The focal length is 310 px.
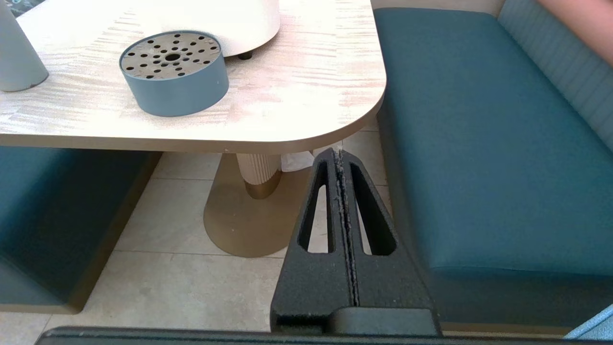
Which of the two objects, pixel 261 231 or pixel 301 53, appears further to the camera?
pixel 261 231

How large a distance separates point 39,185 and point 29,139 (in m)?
0.487

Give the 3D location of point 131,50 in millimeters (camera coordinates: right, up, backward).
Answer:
(-219, 154, -380)

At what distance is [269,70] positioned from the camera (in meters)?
0.434

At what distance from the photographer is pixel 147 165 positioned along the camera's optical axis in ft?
4.005

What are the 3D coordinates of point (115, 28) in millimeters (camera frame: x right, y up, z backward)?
(-333, 250, -526)

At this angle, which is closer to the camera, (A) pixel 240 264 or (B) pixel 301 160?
(A) pixel 240 264

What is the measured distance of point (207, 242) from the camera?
107.0 centimetres

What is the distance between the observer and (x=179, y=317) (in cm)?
91.2

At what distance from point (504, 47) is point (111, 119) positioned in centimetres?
121.9

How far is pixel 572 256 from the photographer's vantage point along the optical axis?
56.3 centimetres

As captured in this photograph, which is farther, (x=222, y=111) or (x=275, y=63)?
(x=275, y=63)

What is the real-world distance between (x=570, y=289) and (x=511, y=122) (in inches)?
16.46

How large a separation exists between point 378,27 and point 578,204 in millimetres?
877

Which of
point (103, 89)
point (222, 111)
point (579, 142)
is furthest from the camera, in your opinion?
point (579, 142)

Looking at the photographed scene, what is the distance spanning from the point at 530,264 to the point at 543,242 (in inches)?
2.17

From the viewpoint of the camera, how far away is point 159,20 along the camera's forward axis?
15.85 inches

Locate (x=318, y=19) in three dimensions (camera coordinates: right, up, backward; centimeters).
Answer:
(1.8, 27.3, -54.2)

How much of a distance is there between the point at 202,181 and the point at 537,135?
1121 mm

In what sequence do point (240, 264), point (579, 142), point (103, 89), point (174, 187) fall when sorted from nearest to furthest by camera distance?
point (103, 89)
point (579, 142)
point (240, 264)
point (174, 187)

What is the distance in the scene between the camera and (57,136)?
350 mm

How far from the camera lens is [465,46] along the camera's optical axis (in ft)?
3.530

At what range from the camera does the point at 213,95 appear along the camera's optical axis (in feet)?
1.243
